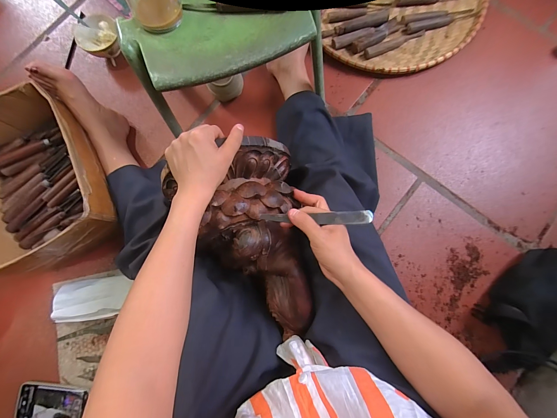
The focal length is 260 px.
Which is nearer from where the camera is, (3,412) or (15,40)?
(3,412)

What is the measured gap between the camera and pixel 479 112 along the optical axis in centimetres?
61.9

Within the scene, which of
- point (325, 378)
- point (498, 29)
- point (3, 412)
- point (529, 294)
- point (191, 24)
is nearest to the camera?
point (325, 378)

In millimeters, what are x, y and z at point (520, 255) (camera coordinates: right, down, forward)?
(521, 99, 566)

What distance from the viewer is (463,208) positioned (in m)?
0.589

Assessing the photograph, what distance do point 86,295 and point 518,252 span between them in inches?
37.09

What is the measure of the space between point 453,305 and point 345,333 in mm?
345

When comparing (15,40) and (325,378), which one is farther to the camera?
(15,40)

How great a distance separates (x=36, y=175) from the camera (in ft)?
1.867

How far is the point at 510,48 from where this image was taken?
626 millimetres

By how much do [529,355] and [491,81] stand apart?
1.935ft

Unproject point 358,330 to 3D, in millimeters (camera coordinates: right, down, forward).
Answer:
(109, 166, 357)

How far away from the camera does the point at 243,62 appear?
0.388 meters

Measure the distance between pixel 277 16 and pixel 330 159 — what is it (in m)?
0.248

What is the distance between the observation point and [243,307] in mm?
435

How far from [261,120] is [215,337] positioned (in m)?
0.489

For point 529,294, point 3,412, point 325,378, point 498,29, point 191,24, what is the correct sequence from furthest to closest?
point 498,29 → point 3,412 → point 529,294 → point 191,24 → point 325,378

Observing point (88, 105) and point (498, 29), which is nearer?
point (88, 105)

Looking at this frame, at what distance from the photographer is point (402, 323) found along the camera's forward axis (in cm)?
31.9

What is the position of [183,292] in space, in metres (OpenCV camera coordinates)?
(-0.107, 0.094, 0.297)

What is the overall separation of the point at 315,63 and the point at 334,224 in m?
0.334

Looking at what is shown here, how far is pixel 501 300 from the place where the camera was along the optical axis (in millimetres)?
527

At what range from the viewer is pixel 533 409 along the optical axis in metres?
0.486
